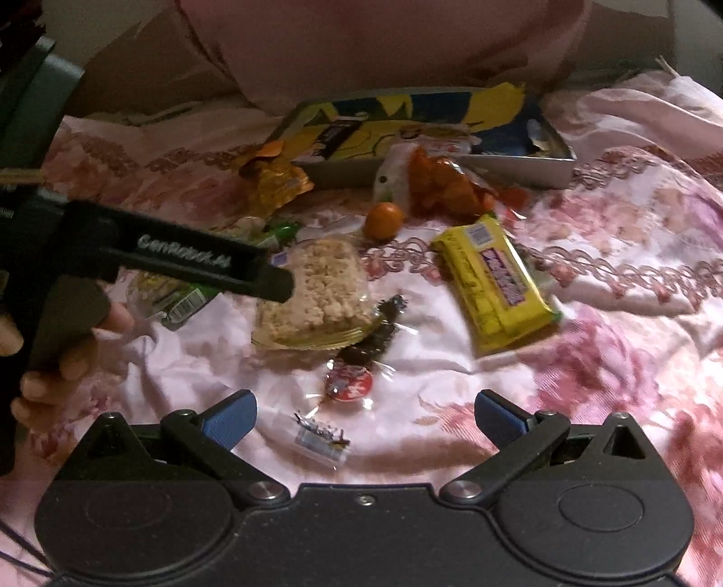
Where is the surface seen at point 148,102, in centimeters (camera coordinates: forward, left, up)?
(74.6, 68.6, 66.1)

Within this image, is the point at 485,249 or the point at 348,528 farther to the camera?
the point at 485,249

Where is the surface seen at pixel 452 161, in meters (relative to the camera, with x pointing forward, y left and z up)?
(0.273, -0.077, 0.134)

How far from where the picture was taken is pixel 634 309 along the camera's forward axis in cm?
19.9

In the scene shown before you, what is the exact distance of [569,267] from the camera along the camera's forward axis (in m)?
0.21

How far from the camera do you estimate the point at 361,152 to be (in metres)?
0.39

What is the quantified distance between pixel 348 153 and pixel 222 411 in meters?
0.37

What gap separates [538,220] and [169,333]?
334 mm

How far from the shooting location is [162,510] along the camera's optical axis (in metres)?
0.04

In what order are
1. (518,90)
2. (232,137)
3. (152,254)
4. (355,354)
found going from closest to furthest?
(152,254) → (355,354) → (518,90) → (232,137)

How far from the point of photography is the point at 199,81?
2.300 feet

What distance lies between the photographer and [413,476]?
0.537 feet

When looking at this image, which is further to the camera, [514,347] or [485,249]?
[485,249]

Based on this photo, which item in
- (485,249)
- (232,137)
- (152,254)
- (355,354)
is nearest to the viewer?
(152,254)

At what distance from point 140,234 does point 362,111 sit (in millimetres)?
486

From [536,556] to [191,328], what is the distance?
0.873 feet

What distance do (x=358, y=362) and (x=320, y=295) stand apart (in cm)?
5.4

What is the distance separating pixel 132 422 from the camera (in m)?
0.19

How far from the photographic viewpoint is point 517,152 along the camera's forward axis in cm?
34.7

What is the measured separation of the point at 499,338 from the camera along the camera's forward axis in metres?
0.21

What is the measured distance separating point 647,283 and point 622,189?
14.3 cm

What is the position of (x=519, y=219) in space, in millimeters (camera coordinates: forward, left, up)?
(274, -138, 83)

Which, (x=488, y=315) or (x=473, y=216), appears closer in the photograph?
(x=488, y=315)
